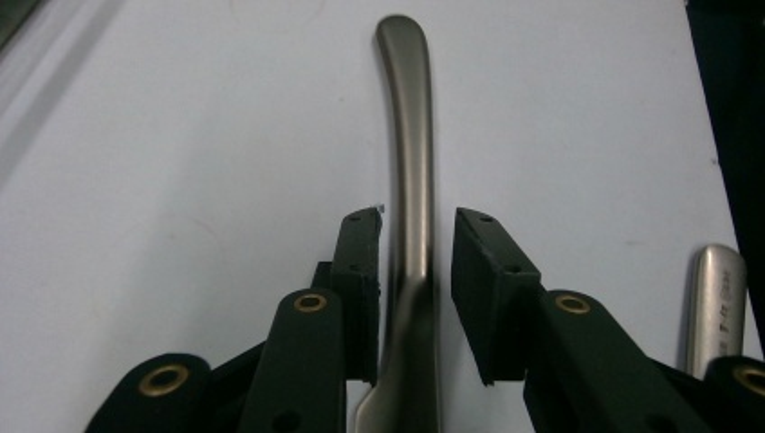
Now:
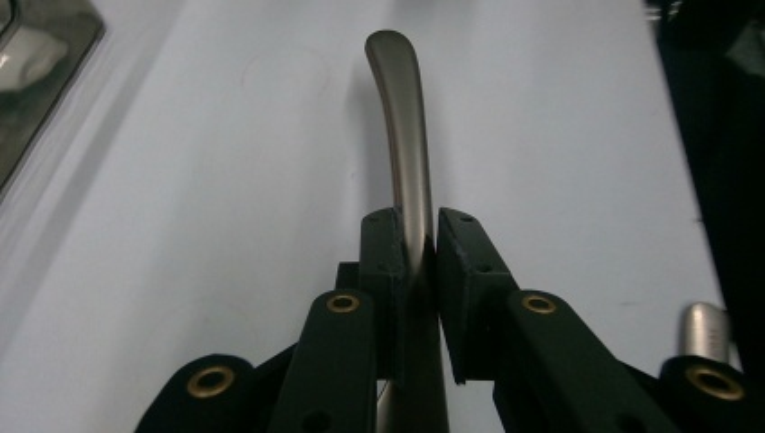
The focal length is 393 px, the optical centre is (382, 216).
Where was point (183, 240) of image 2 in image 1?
[160, 159]
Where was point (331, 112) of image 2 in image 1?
[325, 40]
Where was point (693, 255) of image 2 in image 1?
[709, 196]
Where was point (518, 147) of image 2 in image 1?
[523, 81]
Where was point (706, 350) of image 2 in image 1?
[718, 293]
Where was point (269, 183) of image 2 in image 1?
[255, 106]
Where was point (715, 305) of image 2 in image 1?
[730, 248]
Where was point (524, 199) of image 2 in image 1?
[525, 133]
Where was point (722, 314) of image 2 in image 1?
[737, 257]
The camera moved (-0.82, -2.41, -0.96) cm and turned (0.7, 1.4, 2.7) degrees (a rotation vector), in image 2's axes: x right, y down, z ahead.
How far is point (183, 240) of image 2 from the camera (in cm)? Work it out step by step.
Same point in image 1: (160, 159)
Lens distortion: small
With the camera's turn undone = (160, 159) rotated by (-0.7, -1.4, -2.7) degrees = (145, 174)
Shift in y = 174 - 240 = -66 px
Pixels from centre = 174 - 216 = -42 px
Depth = (focal length * move down - pixels from centre * move ahead) / shift = (393 * (-2.41) - (-42) * (-0.96)) / (-66) = (-947.13 - 40.32) / (-66) = -987.45 / (-66) = 15.0 cm
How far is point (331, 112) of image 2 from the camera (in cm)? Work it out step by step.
Same point in image 1: (325, 40)
Lens distortion: small
With the camera's turn undone = (325, 40) rotated by (-0.7, -1.4, -2.7) degrees = (307, 48)
Shift in y = 48 - 112 = -64 px
Pixels from centre = 48 - 216 = -168 px
Depth = (focal length * move down - pixels from centre * move ahead) / shift = (393 * (-2.41) - (-168) * (-0.96)) / (-64) = (-947.13 - 161.28) / (-64) = -1108.41 / (-64) = 17.3 cm
